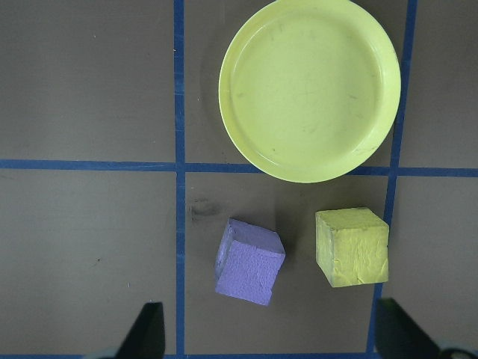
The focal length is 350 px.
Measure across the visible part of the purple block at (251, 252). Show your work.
Physical size ~ 8.0 cm
Opposite edges: (238, 297), (259, 227)
Size in pixels = sqrt((259 - 238)**2 + (297 - 227)**2) = 73 px
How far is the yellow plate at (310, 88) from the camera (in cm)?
36.0
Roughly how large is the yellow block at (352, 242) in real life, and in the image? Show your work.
Physical size ~ 8.3 cm
Opposite edges: (352, 208), (352, 285)
Size in pixels = 285 - 208 = 77 px
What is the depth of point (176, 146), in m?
0.370
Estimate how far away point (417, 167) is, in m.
0.387
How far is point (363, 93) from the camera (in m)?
0.364
